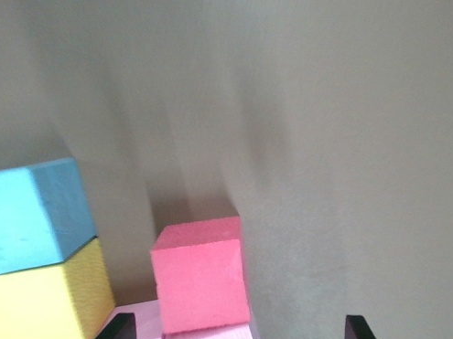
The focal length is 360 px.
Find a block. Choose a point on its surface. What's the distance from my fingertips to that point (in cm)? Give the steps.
Where the fingertips would meet: pixel (240, 335), depth ≈ 16.4 cm
Block: pixel (28, 216), depth ≈ 22.0 cm
Ahead = object depth − fingertip depth = 22.0 − 16.4 = 5.6 cm
Right of the fingertips ≈ -13.6 cm
Down from the fingertips ≈ -5.3 cm
Total distance = √(ahead² + right² + down²) = √(5.6² + (-13.6)² + (-5.3)²) = 15.6 cm
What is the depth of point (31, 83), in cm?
25.1
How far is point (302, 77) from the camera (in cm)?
26.1
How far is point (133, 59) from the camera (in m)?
0.252
